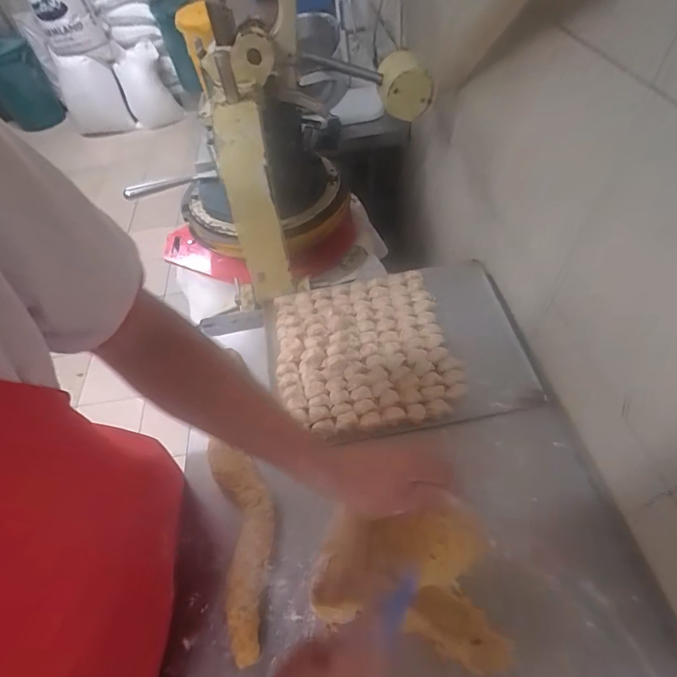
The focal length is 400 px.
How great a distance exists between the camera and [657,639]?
0.464 m

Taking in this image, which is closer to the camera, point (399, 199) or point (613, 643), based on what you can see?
point (613, 643)

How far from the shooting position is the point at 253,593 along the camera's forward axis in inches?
20.29

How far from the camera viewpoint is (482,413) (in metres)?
0.638

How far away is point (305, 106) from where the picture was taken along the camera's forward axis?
818 mm

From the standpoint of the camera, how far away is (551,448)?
604 mm

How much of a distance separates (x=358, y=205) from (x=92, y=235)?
933 millimetres

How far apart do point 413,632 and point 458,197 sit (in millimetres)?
1060

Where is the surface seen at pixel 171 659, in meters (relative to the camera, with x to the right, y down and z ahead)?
(-0.204, 0.391, 0.484)

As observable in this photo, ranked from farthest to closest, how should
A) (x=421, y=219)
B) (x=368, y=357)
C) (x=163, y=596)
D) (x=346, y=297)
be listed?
(x=421, y=219), (x=346, y=297), (x=368, y=357), (x=163, y=596)

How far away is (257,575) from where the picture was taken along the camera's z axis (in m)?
0.530

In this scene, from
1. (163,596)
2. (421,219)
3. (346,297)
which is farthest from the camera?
(421,219)

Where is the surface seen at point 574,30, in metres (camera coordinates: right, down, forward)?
(0.303, -0.395, 0.510)

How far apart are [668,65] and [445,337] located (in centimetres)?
44.2

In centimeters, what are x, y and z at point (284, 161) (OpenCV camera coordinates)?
(-13.5, -44.1, 99.2)

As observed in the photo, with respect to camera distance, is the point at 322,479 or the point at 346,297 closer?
the point at 322,479

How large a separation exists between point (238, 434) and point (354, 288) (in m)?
0.444

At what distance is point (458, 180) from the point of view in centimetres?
110.4

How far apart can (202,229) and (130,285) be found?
2.063 feet

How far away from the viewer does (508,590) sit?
0.507 m

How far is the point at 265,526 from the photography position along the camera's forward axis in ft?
1.832

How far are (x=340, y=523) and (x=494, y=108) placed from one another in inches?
32.02

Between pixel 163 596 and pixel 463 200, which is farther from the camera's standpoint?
pixel 463 200
